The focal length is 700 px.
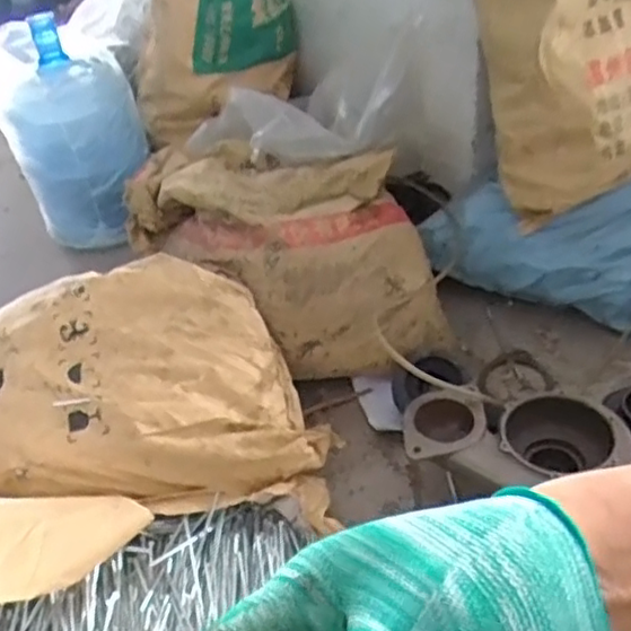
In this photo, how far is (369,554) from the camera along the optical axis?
23.0cm

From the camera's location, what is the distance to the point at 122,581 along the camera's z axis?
85.2 cm

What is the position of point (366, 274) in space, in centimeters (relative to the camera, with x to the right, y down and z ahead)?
(7.7, -6.2, 107.8)

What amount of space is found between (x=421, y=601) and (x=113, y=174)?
4.469 ft

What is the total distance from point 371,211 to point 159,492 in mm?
540

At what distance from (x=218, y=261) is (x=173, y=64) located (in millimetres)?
601

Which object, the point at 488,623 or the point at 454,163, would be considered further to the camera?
the point at 454,163

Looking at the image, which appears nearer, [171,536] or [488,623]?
[488,623]

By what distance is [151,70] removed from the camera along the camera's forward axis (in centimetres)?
145.6

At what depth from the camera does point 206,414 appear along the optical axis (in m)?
0.911

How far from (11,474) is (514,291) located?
0.832 metres

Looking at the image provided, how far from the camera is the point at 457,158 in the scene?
1339 millimetres

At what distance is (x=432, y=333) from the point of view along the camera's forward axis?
111.7cm

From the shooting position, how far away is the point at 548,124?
3.514 feet

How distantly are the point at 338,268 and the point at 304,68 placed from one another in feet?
2.457

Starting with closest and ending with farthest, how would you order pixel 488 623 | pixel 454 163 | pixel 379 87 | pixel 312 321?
pixel 488 623, pixel 312 321, pixel 379 87, pixel 454 163

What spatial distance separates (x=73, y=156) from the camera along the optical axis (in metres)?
1.380

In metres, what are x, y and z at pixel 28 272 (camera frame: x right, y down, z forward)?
(-0.638, -0.096, 1.536)

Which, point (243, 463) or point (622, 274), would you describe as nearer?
point (243, 463)

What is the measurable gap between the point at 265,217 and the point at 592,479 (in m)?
0.797

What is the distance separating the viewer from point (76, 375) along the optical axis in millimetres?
908

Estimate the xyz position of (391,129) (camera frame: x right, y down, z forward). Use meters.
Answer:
(0.138, -0.341, 1.298)

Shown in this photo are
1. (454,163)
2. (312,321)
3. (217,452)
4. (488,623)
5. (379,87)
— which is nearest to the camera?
(488,623)
